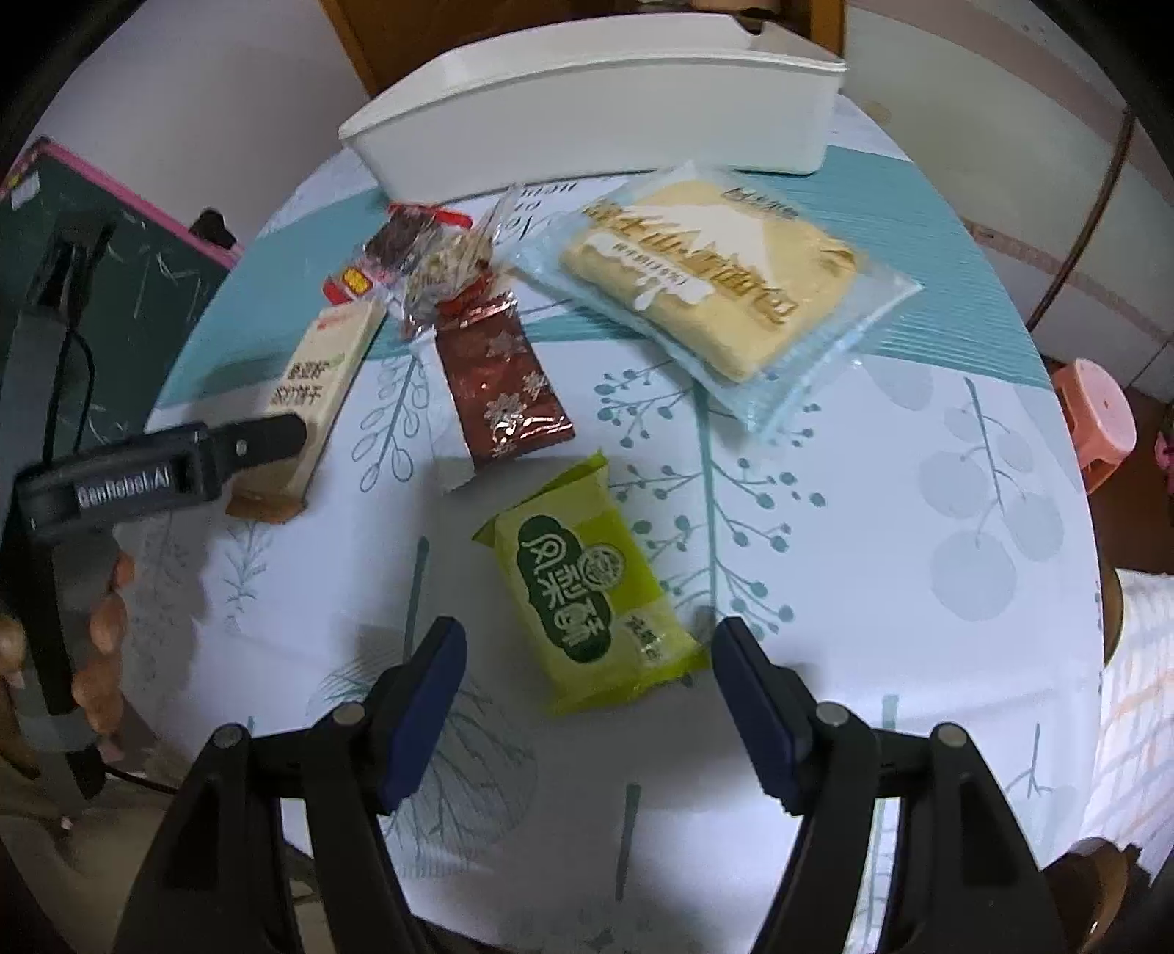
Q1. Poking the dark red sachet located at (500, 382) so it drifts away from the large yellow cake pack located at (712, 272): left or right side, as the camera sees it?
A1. right

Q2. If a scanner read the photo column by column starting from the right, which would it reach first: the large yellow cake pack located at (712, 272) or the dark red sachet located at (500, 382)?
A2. the large yellow cake pack

